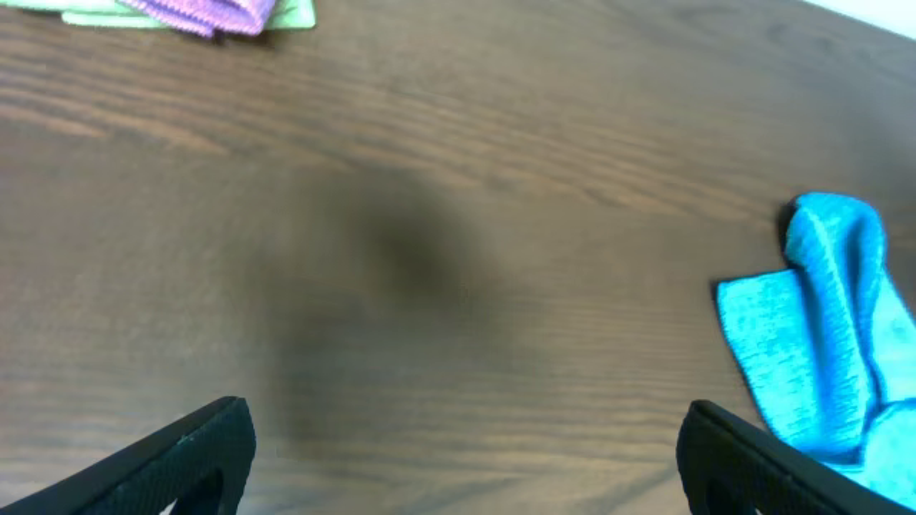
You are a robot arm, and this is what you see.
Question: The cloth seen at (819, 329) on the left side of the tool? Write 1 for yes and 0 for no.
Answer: 0

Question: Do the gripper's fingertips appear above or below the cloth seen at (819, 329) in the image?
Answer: below

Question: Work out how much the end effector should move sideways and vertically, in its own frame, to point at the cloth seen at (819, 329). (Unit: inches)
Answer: right by 10.8; down by 5.2

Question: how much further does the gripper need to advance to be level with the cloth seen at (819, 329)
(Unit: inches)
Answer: 8.8

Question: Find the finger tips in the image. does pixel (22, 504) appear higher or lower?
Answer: lower

